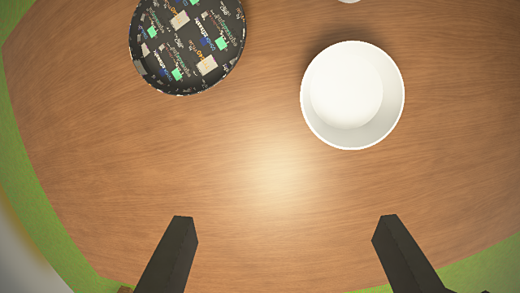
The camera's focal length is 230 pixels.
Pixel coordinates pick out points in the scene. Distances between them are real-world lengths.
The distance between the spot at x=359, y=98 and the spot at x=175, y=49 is 0.22 m.
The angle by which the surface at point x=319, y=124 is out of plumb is 21 deg.
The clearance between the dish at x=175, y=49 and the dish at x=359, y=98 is 0.07 m.
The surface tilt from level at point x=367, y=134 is 71 deg.
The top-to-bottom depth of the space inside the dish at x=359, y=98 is 0.03 m.
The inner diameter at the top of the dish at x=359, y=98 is 0.11 m.
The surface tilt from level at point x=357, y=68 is 0 deg.
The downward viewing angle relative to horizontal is 67 deg.
